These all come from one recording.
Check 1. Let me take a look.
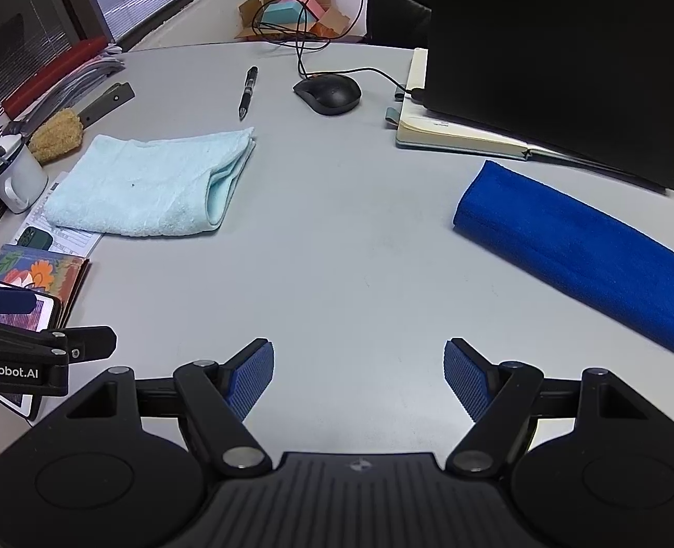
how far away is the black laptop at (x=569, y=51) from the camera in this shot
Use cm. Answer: 26.0 cm
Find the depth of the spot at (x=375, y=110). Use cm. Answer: 45.0 cm
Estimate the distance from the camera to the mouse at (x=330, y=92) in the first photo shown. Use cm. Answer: 44.6 cm
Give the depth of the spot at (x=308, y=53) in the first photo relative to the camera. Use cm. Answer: 56.2 cm
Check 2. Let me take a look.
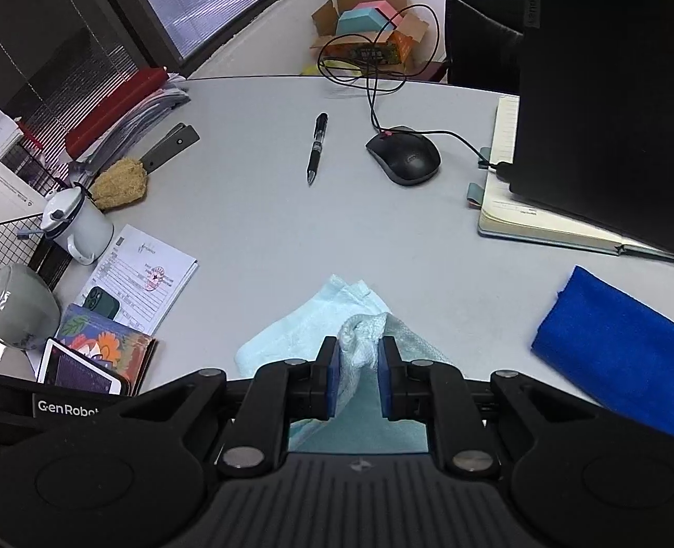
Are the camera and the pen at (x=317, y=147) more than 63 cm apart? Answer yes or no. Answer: no
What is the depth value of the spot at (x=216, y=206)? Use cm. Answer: 51.6 cm
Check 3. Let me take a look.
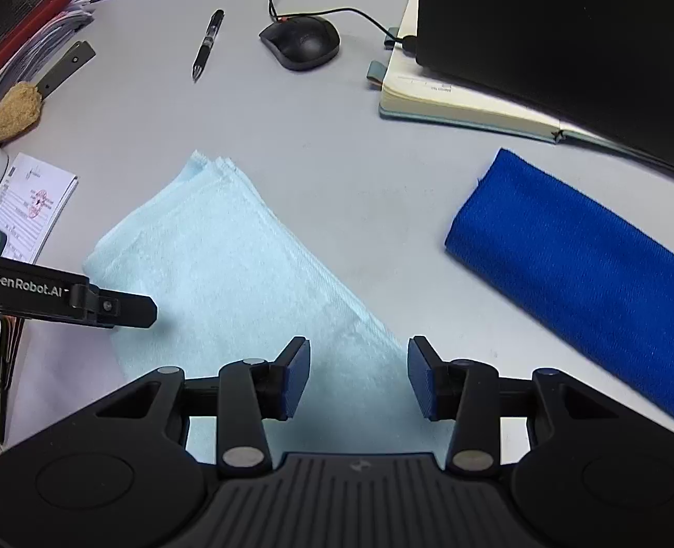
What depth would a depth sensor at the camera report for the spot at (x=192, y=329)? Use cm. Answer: 26.1 cm
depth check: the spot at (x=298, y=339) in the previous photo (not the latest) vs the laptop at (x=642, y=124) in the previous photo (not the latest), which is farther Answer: the spot at (x=298, y=339) in the previous photo (not the latest)
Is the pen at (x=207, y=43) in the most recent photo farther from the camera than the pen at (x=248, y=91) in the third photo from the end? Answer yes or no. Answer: no
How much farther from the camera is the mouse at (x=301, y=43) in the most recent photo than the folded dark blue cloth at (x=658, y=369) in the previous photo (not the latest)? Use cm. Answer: 9.8 cm
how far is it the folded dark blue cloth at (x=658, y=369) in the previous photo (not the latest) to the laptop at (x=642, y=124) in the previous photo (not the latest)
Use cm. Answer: 18.6 cm
